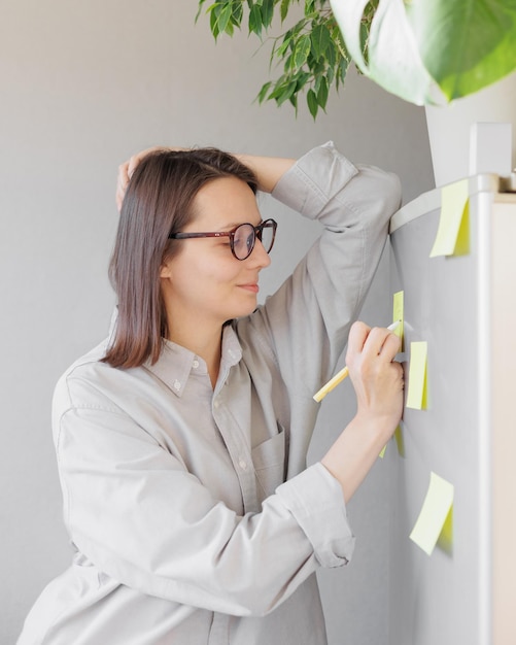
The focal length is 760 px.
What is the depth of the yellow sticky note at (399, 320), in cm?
123.1
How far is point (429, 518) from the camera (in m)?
0.936
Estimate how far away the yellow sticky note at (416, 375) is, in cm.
104.7
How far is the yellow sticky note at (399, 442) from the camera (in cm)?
125.4
